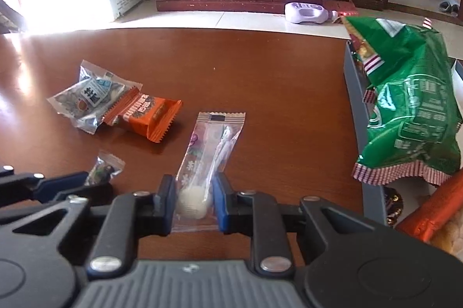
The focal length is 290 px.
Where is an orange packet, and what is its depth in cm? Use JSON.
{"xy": [147, 115], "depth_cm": 27.1}
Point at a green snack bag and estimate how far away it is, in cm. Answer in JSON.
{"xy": [416, 119], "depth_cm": 13.2}
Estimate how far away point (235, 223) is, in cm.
9.0
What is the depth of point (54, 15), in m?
2.02
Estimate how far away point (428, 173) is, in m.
0.15
